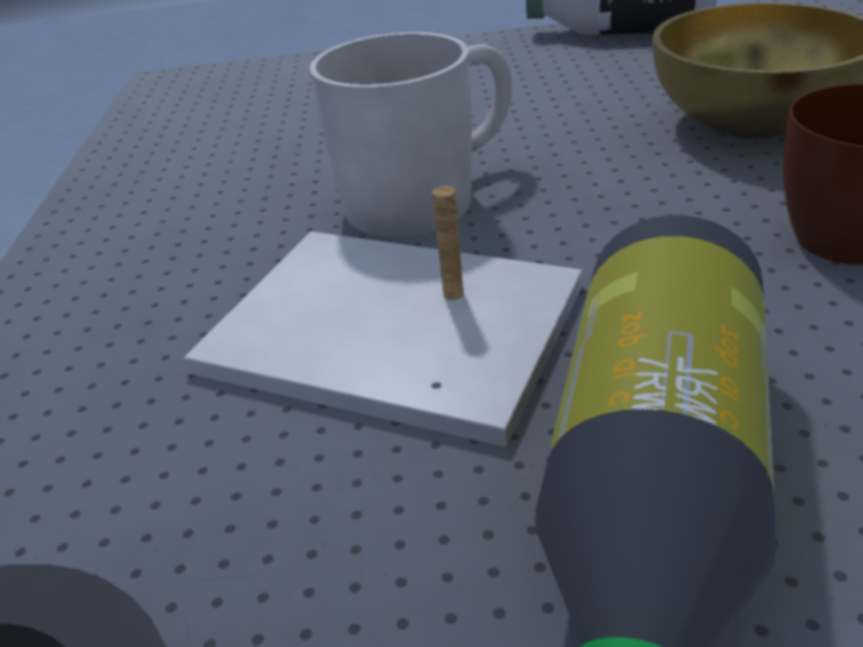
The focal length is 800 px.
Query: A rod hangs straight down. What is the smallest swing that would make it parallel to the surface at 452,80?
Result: 0 deg
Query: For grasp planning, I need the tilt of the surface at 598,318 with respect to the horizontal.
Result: 48 deg
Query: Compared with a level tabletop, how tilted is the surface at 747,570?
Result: 72 deg
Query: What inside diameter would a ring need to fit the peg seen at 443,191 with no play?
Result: 1 cm
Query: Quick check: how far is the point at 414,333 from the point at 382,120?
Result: 11 cm
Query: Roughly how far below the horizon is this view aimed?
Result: 36 deg
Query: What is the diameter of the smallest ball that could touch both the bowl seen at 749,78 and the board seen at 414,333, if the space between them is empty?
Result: 15 cm
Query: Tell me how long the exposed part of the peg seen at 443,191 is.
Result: 5 cm
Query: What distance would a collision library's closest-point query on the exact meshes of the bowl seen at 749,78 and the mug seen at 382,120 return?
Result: 9 cm
